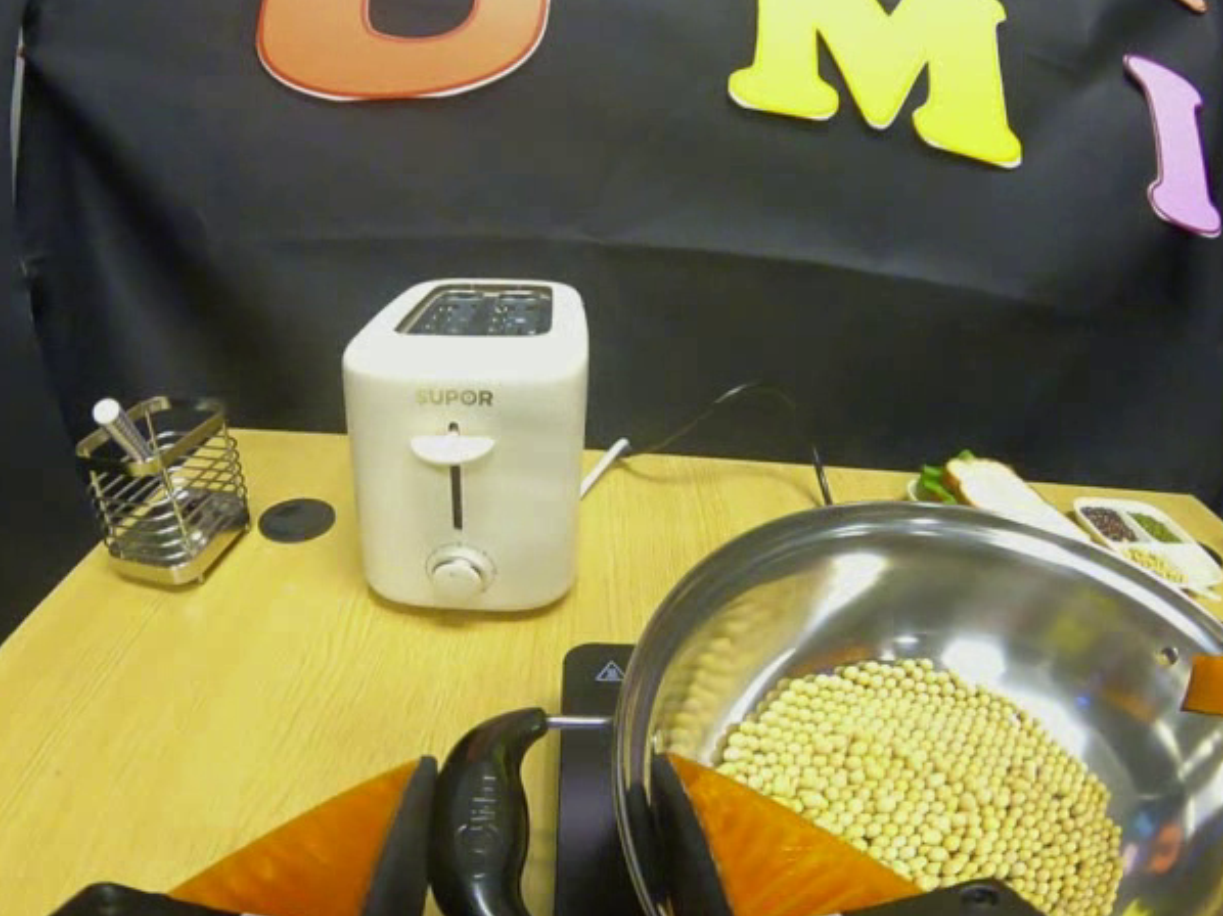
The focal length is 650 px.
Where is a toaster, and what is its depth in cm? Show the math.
Pixel: (461, 369)
Endpoints: (350, 441), (581, 447)
Size in the image = sqrt((581 - 350)^2 + (447 - 441)^2) = 231 px
Real size ≈ 11.3 cm
Distance = focal length * real size / size in the image = 650 * 11.3 / 231 = 31.8 cm
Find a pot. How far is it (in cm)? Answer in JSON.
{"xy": [880, 579], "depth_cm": 22.1}
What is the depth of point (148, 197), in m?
0.522
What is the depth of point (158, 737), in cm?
24.8
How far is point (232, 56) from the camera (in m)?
0.454
